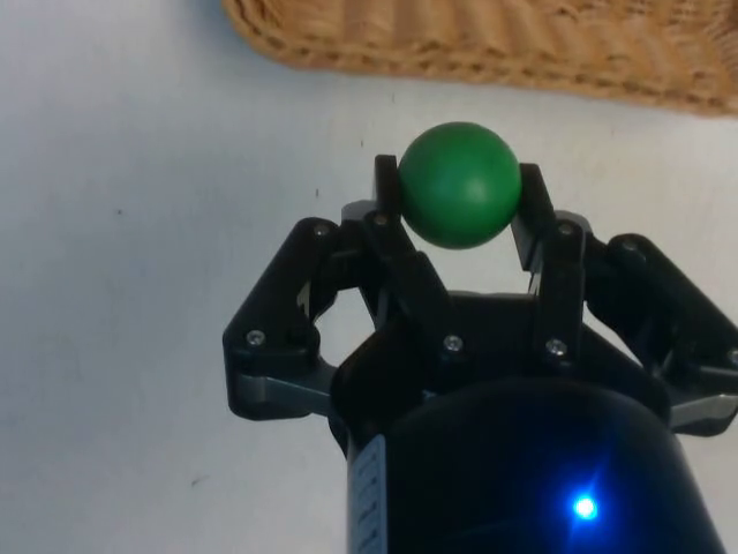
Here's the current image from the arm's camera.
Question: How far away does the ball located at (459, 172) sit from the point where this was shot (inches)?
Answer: Looks like 7.7in.

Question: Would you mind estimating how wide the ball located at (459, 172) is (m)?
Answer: 0.034m or so.

